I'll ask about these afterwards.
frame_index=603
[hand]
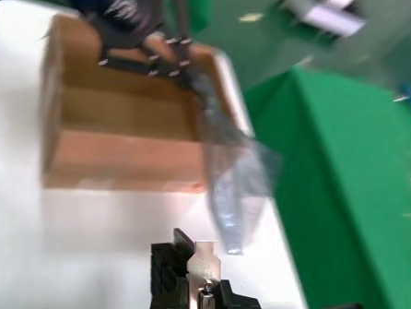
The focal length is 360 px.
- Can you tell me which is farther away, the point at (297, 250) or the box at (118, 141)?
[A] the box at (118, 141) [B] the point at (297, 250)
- B
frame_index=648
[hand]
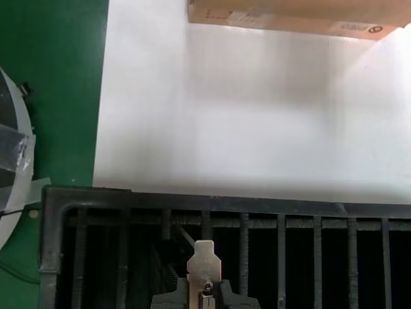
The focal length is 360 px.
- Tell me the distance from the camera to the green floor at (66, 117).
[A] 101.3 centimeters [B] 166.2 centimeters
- A
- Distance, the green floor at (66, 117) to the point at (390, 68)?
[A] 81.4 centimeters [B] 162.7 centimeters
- A
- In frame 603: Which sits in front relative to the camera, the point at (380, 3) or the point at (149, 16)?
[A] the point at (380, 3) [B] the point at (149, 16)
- B
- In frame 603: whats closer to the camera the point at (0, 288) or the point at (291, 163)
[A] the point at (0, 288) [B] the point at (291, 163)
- A
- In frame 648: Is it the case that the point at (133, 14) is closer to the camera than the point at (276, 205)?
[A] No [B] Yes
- A
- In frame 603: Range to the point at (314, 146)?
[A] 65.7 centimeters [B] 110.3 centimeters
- B
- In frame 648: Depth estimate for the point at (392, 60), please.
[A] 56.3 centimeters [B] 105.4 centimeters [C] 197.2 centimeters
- A
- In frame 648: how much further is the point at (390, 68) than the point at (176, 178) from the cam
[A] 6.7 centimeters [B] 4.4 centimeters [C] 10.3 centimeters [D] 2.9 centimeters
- C
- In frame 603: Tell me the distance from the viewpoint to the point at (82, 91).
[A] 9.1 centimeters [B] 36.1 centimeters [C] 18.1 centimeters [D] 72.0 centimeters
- D
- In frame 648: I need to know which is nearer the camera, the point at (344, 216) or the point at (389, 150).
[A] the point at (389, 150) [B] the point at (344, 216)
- B
